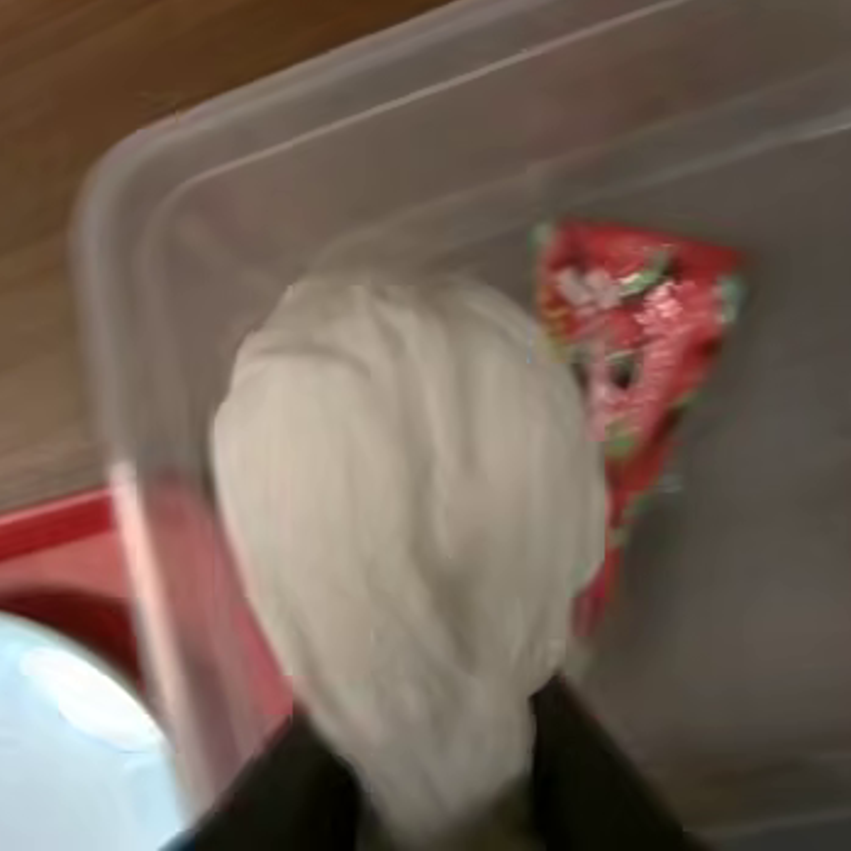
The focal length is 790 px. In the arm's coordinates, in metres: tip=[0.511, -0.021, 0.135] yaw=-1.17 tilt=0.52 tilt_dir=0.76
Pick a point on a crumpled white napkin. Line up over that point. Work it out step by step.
Crumpled white napkin: pixel (403, 535)
Spot straight below the gripper: (439, 700)
Offset right in the picture ≈ 0.000 m
Offset up in the picture ≈ 0.022 m
Picture right, in the arm's axes = (cos(yaw), sin(yaw)) = (cos(-1.17), sin(-1.17)) = (0.390, -0.921)
Picture up, in the arm's axes = (-sin(yaw), cos(yaw)) = (0.921, 0.390)
Move = offset right × picture right + offset up × picture up = 0.000 × (0.390, -0.921) + 0.022 × (0.921, 0.390) = (0.020, 0.009) m
Target = tip + move = (0.511, -0.021) + (0.020, 0.009) = (0.531, -0.012) m
Length of the move = √(0.020² + 0.009²) = 0.022 m
Already lined up (within 0.02 m)? 0.022 ≥ 0.02, so no
